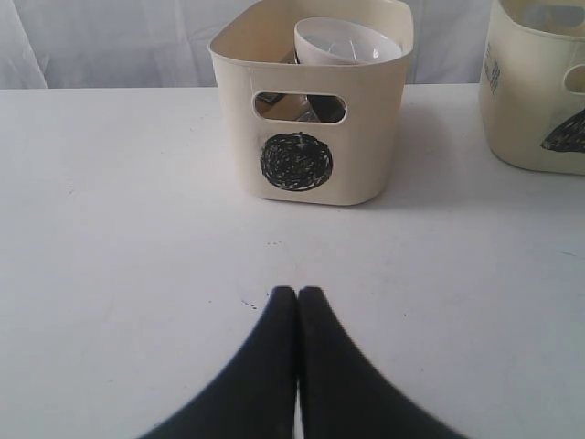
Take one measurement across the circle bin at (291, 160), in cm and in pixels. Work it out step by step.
Physical size: about 15.3 cm
Edge pixels: (221, 102), (399, 102)
Size in pixels = 399 - 221 = 178 px
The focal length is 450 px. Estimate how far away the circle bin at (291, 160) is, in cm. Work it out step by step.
Depth = focal length * physical size / size in pixels = 450 * 15.3 / 178 = 38.7 cm
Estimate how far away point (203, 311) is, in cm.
33.2
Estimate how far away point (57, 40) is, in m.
0.731
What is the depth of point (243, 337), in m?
0.311
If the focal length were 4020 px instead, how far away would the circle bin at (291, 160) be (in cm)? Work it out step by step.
Depth = focal length * physical size / size in pixels = 4020 * 15.3 / 178 = 345.5 cm
